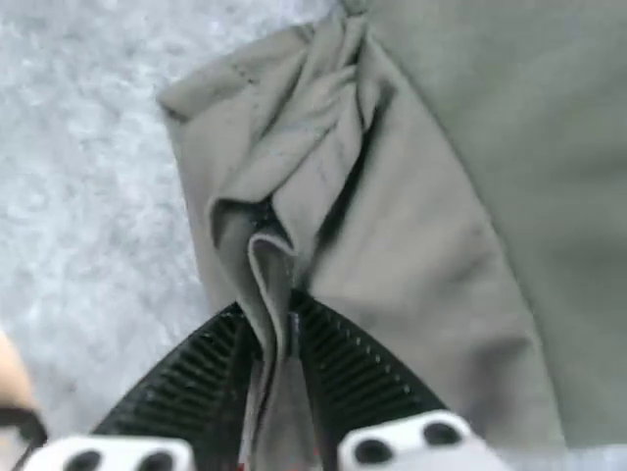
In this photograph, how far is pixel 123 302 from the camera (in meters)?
0.133

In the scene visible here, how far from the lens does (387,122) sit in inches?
3.93

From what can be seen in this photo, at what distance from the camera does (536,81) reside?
9.4 cm

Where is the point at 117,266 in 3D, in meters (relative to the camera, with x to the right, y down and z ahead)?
(-0.054, 0.011, 0.128)

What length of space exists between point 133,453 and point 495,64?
0.100 m

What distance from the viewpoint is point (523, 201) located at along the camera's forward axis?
108 millimetres

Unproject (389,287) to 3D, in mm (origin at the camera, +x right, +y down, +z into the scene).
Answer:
(22, 16, 119)

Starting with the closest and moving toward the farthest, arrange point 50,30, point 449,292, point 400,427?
point 400,427 < point 50,30 < point 449,292

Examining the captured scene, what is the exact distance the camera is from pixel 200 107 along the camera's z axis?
10.2cm

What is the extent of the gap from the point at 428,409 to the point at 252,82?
0.076 metres

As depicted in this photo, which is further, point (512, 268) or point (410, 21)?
point (512, 268)

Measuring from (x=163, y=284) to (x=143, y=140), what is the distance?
43 millimetres

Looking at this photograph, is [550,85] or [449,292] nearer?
[550,85]

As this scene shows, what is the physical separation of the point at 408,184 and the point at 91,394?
0.127 metres

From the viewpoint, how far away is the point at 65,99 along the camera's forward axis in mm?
106

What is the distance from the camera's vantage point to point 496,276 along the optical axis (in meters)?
0.117

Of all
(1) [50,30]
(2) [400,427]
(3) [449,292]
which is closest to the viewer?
(2) [400,427]

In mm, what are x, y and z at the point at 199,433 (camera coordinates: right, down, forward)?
(-19, 36, 79)

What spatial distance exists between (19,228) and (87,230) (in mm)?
19

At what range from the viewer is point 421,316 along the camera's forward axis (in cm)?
12.3

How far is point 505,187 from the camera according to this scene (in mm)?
107

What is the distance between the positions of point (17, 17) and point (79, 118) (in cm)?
2.4

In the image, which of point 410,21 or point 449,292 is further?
point 449,292
